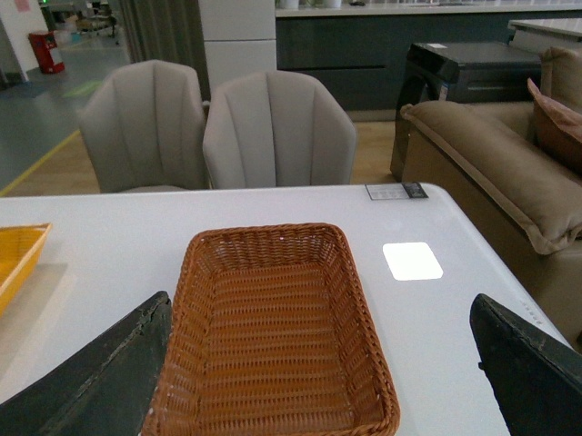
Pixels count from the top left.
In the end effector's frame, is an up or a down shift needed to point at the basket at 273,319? down
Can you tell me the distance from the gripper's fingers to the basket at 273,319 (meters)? 0.427 meters
